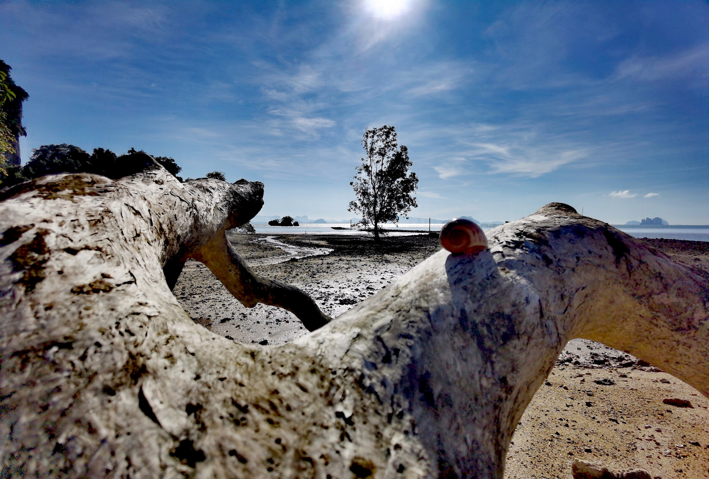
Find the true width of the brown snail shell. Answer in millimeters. The brown snail shell measures 24 mm across.
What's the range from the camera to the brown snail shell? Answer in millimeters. The brown snail shell appears at a camera distance of 179 mm.
